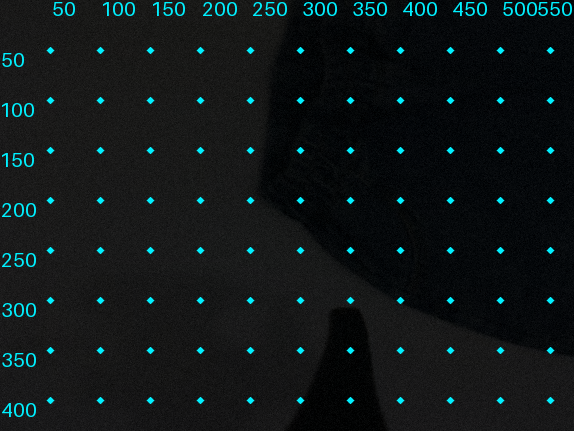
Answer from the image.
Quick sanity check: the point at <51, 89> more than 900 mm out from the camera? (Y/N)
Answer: N
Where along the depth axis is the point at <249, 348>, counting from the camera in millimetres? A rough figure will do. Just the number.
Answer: 373
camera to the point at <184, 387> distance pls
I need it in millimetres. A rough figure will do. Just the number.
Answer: 358
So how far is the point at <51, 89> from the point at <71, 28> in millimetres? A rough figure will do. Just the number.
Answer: 48
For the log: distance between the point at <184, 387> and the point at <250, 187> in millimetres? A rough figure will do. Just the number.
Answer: 145
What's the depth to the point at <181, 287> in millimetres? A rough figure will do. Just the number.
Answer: 373
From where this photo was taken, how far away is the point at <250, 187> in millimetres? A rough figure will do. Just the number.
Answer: 400
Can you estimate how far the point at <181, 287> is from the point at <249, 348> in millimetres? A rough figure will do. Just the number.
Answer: 62
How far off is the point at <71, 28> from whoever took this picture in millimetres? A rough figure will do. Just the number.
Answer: 392
